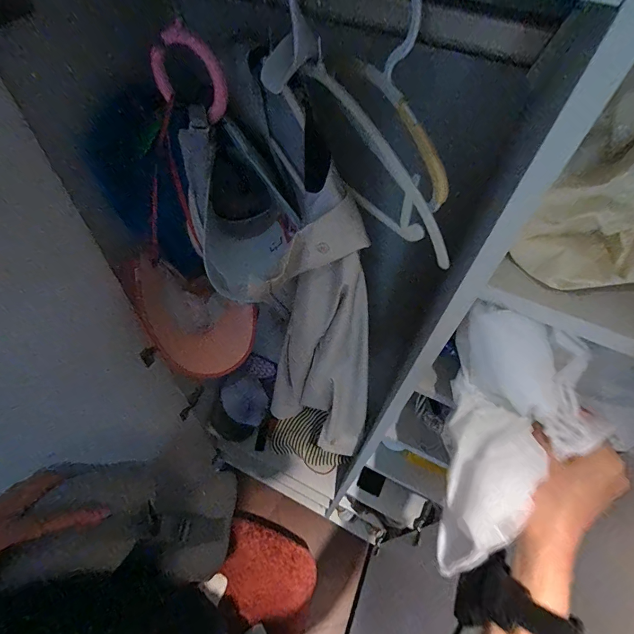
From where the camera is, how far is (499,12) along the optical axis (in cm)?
29.3

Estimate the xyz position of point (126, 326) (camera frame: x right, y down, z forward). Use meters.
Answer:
(-0.380, 0.019, 0.724)

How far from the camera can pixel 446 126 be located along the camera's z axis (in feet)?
1.203

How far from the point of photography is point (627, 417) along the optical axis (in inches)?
14.30

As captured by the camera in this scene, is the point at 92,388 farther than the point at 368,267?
Yes

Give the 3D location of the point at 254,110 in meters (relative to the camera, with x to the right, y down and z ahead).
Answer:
(-0.085, -0.280, 0.493)

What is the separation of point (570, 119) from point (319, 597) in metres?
1.963

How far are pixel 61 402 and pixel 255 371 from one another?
604 mm

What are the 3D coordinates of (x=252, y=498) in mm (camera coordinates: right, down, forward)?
(-310, 879, 1757)

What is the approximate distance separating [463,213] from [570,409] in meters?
0.216

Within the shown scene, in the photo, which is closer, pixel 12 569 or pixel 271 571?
pixel 12 569

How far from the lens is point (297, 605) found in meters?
1.171

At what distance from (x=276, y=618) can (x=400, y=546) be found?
57.8cm

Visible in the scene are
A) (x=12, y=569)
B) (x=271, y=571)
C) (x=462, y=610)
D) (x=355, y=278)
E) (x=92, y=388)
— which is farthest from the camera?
(x=271, y=571)

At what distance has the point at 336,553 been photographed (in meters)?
1.668

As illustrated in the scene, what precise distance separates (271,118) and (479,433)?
477 mm

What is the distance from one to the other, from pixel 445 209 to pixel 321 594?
5.978 ft

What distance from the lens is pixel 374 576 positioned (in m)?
1.477

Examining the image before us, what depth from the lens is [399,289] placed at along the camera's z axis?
0.541 m

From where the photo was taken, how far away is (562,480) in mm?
298

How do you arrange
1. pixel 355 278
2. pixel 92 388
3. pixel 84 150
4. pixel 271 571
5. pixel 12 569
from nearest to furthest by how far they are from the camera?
pixel 12 569 < pixel 355 278 < pixel 84 150 < pixel 92 388 < pixel 271 571

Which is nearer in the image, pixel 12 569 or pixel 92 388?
pixel 12 569

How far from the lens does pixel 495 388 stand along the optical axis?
14.43 inches
